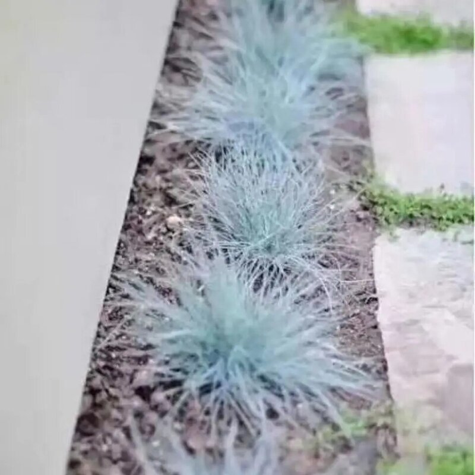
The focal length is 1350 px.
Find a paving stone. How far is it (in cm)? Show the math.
Location: (427, 332)
Edge pixels: (422, 232), (434, 440)
Apparent span = √((434 - 422)² + (440 - 232)²) = 208 px
Physical span ≈ 25.7 cm
Depth = focal length · physical span / apparent span = 1350 · 25.7 / 208 = 166.8 cm
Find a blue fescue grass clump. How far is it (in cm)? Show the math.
Location: (243, 342)
Edge pixels: (118, 281), (369, 393)
Apparent span = √((369 - 118)² + (393 - 281)²) = 275 px
Physical span ≈ 32.8 cm
Depth = focal length · physical span / apparent span = 1350 · 32.8 / 275 = 161.0 cm
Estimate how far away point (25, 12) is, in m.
1.32
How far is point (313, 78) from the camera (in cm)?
195.8
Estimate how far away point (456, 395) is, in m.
1.60
